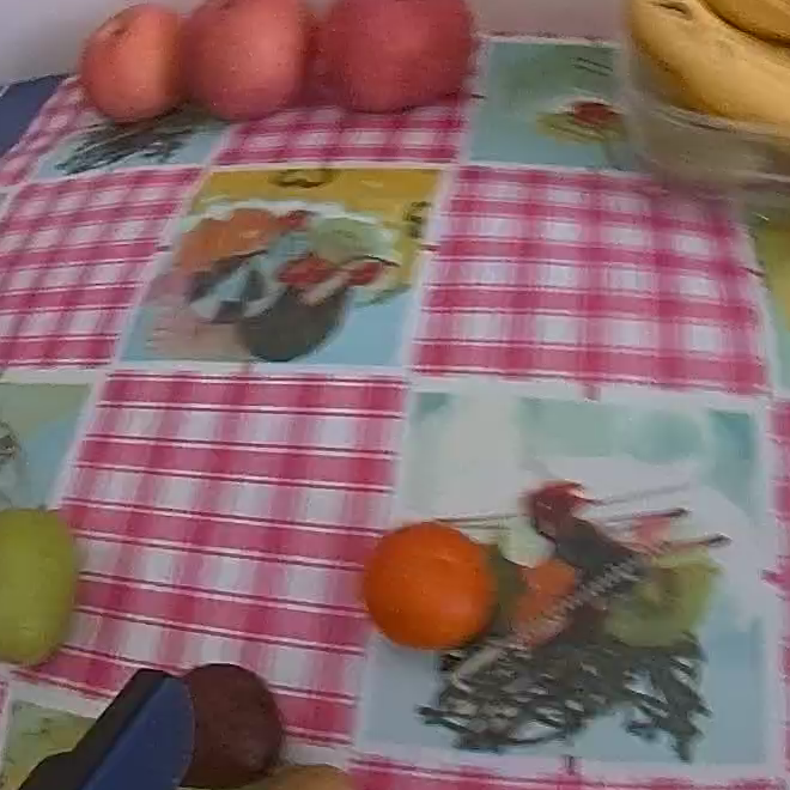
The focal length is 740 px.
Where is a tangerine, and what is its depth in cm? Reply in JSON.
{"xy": [429, 587], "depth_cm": 18.7}
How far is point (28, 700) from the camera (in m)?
0.196
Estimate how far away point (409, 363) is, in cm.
25.0
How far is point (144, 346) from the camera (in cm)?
26.2
